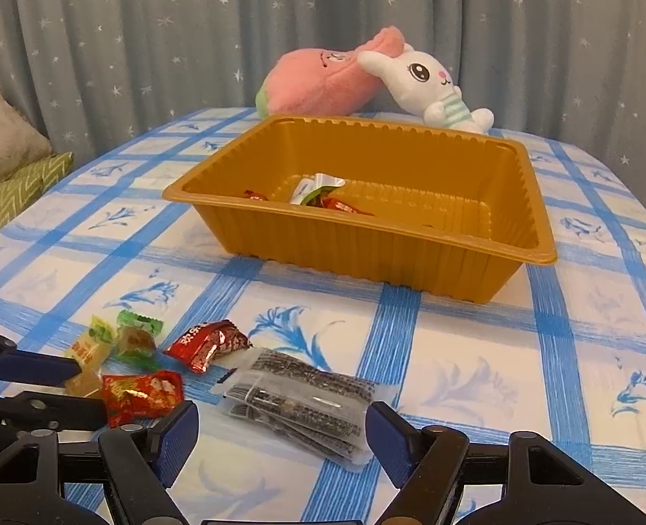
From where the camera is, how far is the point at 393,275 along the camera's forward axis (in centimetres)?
28.1

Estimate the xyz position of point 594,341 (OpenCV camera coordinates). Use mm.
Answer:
(195, 49, 240)

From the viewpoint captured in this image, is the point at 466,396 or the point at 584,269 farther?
the point at 584,269

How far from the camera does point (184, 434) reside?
0.329 ft

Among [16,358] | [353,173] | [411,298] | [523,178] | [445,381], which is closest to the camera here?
[16,358]

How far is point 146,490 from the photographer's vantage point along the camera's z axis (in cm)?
5.9

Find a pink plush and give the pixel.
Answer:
(318,81)

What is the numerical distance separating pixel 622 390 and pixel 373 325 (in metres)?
0.177

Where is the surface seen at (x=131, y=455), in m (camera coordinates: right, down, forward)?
(-0.039, 0.039, 0.071)

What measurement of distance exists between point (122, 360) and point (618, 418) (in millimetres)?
305

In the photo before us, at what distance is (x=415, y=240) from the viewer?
9.71 inches

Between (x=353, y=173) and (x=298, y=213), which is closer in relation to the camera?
(x=298, y=213)

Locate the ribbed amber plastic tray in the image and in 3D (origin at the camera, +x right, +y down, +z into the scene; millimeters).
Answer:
(473, 269), at (96, 3, 249)

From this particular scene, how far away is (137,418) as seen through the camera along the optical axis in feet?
0.603

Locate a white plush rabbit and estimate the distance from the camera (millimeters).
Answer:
[424, 83], 483 millimeters

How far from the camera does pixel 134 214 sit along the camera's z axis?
398 millimetres

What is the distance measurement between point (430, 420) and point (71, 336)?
240 mm

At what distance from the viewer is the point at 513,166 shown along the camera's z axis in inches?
13.61

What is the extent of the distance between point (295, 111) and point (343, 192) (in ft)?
0.580

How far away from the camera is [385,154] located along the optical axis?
1.344ft
